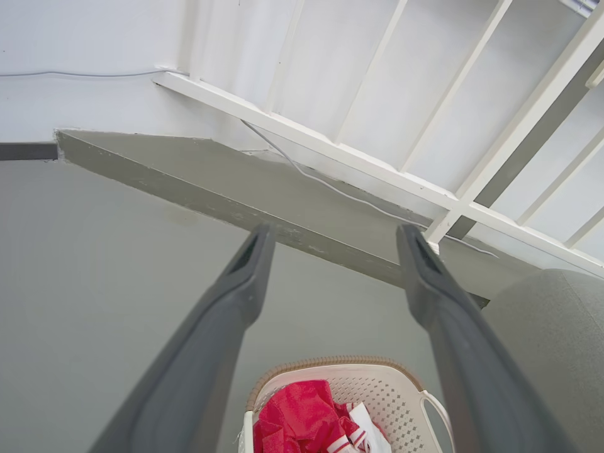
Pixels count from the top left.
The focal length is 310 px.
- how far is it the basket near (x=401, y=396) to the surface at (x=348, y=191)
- approx. 25.4 in
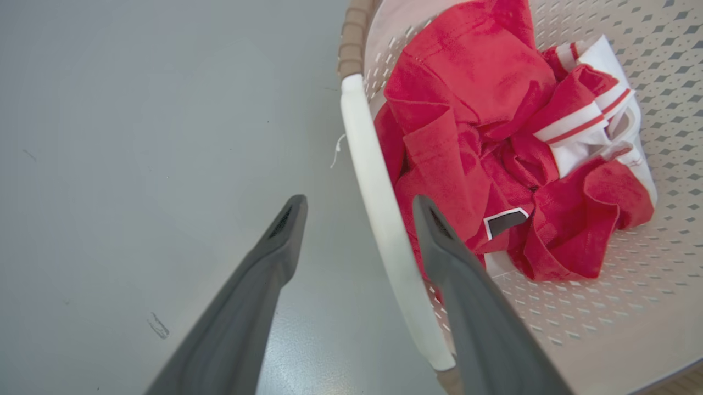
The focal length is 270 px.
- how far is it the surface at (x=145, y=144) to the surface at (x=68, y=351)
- approx. 7.3 in
